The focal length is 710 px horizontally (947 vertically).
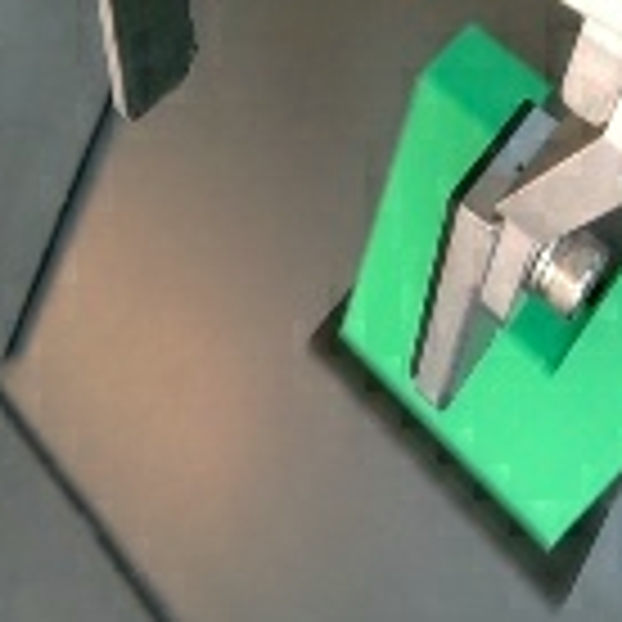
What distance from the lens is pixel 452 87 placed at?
0.213 meters

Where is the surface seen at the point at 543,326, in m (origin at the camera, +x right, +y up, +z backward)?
(0.076, -0.004, -0.239)

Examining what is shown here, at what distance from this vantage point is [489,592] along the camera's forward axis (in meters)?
0.303

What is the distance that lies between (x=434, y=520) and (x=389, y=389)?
56 mm

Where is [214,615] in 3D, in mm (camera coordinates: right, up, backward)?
(-49, -116, -349)

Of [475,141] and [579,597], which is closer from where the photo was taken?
[475,141]

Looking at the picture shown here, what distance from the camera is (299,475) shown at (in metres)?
0.331

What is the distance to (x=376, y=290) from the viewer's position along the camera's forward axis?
26.6cm

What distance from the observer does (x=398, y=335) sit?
0.883ft

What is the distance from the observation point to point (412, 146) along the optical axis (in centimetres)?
22.6

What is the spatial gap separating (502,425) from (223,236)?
15.2 centimetres

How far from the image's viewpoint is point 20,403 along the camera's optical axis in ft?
1.278

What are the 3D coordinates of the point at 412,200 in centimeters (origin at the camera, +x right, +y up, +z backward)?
(3.3, 2.7, -23.6)

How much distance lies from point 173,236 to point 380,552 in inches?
6.01

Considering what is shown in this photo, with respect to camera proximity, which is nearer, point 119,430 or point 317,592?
point 317,592

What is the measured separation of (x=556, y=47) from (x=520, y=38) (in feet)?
0.046

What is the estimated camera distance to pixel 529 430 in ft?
0.807

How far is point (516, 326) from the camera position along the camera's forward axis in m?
0.237

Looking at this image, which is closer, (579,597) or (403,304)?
(403,304)

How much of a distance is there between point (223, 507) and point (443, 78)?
7.83 inches

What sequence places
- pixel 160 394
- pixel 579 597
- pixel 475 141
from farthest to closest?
pixel 160 394, pixel 579 597, pixel 475 141

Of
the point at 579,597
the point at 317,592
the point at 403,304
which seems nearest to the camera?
the point at 403,304

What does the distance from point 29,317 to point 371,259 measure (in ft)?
0.725
